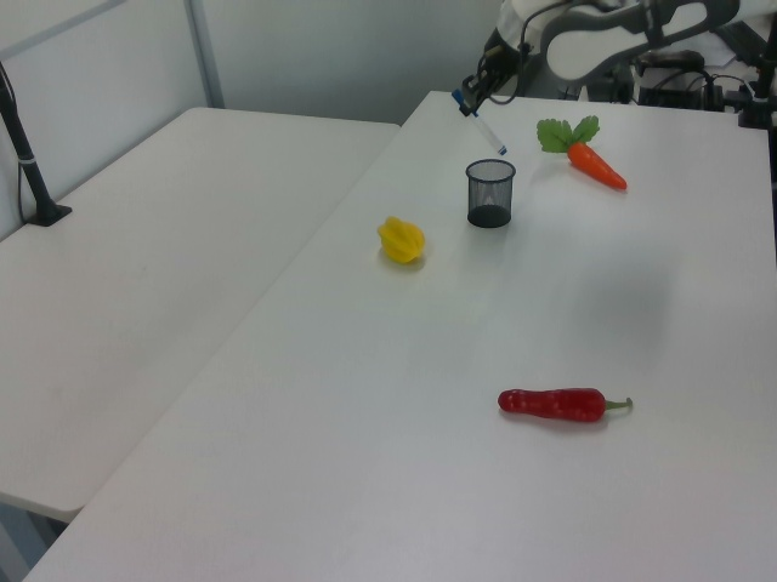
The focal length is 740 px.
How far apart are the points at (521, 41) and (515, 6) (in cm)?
5.2
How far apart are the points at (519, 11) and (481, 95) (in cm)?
17.6
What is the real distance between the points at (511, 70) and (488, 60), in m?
0.041
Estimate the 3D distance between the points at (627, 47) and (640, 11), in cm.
4.8
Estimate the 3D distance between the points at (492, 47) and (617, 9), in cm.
21.2
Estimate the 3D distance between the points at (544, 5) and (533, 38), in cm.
5.7
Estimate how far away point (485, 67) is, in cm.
119.5
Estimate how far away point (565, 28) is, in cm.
99.5
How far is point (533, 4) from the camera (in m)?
1.079
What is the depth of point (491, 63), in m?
1.184
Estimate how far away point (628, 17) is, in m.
0.950
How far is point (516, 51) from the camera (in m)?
1.158
